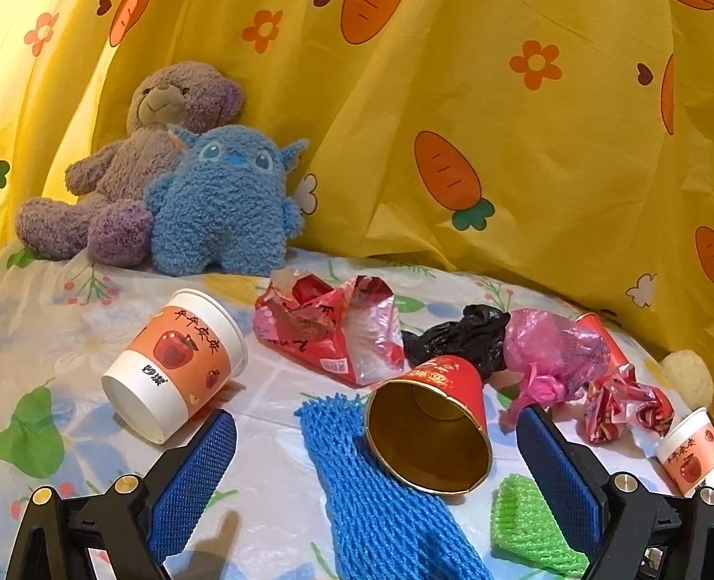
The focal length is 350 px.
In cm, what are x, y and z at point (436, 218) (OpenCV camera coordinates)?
(12.2, -11.1, 52.2)

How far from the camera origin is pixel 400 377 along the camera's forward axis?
18.2cm

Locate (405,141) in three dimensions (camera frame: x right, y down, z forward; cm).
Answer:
(6.5, -20.6, 45.0)

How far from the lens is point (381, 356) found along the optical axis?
0.297 metres

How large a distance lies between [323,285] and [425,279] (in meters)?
0.202

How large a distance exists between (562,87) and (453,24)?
0.175m

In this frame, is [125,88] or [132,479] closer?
[132,479]

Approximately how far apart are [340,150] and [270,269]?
16.9 cm

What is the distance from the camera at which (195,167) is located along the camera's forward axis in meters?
0.362

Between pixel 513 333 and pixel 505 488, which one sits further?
pixel 513 333

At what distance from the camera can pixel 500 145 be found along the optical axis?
450mm

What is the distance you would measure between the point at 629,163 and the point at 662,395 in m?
0.310

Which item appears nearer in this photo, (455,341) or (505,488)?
(505,488)

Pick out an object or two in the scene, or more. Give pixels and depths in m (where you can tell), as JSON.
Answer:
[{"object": "tipped red paper cup", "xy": [433, 426], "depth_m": 0.226}, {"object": "purple bear", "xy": [128, 167], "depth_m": 0.416}, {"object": "apple-print cup", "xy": [174, 363], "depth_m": 0.172}, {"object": "blue plush", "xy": [226, 202], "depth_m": 0.367}, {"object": "blue foam net", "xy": [404, 529]}, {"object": "yellow carrot curtain", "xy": [496, 93], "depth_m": 0.425}]

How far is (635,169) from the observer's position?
0.337 metres

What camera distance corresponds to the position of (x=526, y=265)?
49.0 centimetres

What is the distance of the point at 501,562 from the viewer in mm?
139

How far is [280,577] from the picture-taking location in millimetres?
120
